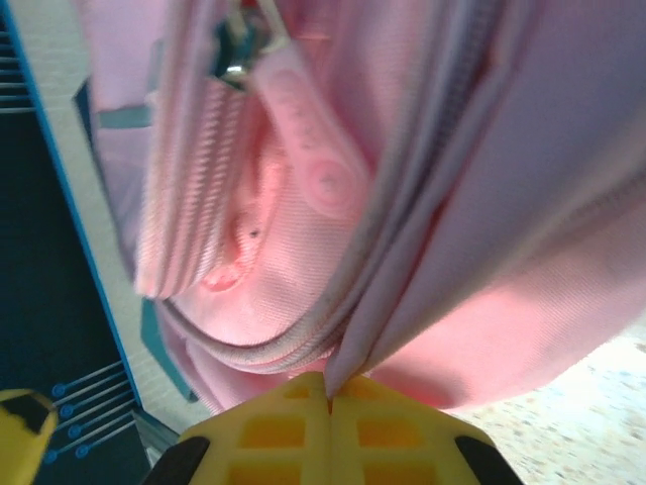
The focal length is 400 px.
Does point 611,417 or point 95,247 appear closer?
point 611,417

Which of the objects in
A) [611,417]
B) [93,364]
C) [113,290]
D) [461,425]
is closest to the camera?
[461,425]

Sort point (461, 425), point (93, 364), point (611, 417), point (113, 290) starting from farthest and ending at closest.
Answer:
point (93, 364)
point (113, 290)
point (611, 417)
point (461, 425)

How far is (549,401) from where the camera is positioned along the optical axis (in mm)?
164

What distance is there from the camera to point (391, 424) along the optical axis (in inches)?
2.80

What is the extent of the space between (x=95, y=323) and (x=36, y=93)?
1.205 ft

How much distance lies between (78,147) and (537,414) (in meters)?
0.554

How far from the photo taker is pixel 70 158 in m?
0.530

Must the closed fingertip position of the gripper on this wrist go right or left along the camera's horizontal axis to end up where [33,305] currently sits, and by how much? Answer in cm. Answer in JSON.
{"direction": "left", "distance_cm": 44.8}

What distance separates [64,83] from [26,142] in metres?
0.204

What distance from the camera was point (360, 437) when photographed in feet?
0.222

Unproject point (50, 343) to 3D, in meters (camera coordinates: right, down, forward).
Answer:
(-0.429, 0.151, 0.613)

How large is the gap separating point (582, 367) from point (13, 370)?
0.720m

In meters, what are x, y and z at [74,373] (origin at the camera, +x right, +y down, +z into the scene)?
(-0.405, 0.205, 0.632)

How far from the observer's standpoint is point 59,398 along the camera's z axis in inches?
24.30

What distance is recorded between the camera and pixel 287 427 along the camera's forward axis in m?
0.071

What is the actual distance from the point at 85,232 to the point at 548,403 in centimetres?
66.2

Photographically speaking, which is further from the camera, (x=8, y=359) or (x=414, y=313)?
(x=8, y=359)

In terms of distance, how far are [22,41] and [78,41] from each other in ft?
0.721

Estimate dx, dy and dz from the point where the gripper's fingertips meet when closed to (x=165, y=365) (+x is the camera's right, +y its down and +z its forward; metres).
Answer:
(-0.176, 0.095, 0.338)

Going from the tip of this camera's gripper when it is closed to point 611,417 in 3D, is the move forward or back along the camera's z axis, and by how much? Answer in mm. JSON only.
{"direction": "forward", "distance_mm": 57}

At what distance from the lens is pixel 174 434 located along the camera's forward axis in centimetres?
55.3

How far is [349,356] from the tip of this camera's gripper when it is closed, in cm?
2.3

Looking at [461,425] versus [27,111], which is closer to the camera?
[461,425]

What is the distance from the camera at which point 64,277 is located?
630 millimetres

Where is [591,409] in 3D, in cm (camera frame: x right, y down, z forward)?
(10.5, 6.4, 15.3)

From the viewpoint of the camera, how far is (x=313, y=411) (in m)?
0.071
